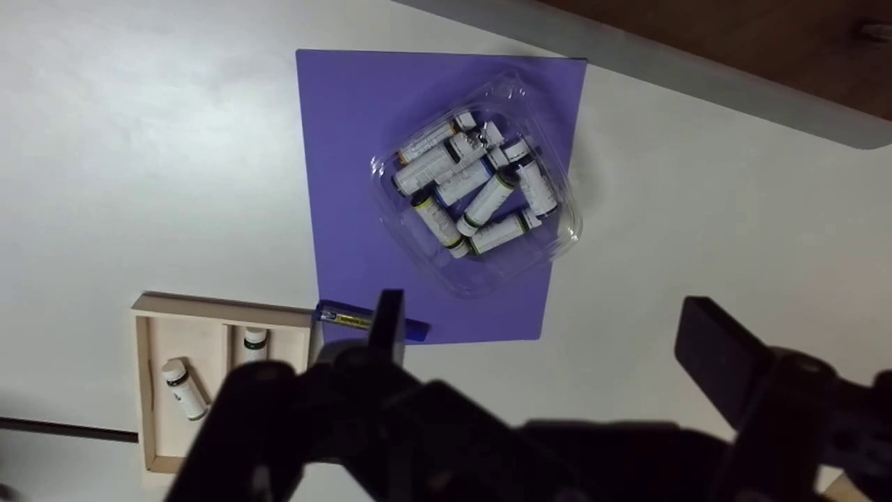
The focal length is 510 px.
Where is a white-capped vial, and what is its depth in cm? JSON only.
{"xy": [463, 123], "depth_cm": 46.1}
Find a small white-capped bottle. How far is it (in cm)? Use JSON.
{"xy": [503, 231], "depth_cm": 52.1}
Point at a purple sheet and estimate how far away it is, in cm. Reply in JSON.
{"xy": [370, 98], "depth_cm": 46.5}
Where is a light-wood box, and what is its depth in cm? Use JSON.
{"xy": [190, 328], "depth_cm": 56.5}
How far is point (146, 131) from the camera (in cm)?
46.0
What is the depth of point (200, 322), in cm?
56.2
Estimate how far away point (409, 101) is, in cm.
47.0
